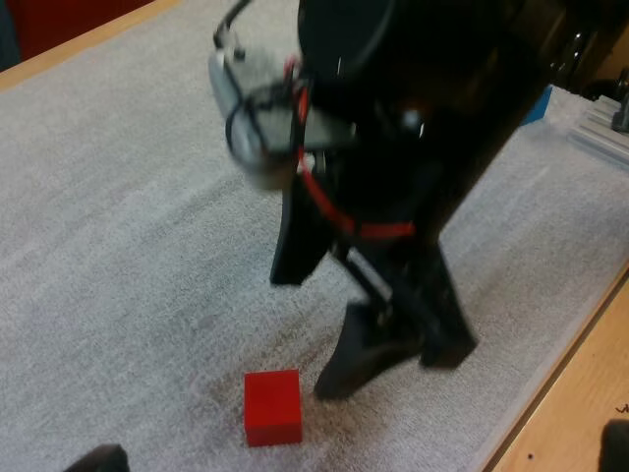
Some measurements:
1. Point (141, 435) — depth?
39.0 centimeters
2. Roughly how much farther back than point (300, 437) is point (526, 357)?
7.2 centimeters
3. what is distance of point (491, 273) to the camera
50.7 centimeters
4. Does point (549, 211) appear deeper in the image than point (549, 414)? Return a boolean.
True
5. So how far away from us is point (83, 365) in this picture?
40.9 centimeters
